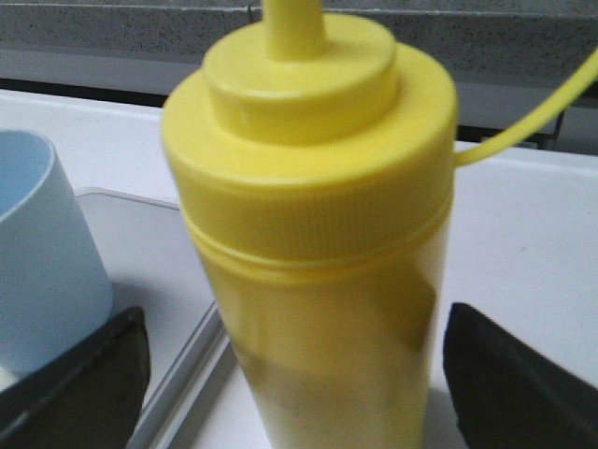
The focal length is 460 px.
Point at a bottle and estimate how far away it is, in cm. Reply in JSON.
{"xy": [310, 133], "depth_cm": 7.7}
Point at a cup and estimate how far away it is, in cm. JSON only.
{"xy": [54, 284], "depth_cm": 17.2}
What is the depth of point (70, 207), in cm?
17.6
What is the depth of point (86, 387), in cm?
8.2
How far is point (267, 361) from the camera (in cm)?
11.4
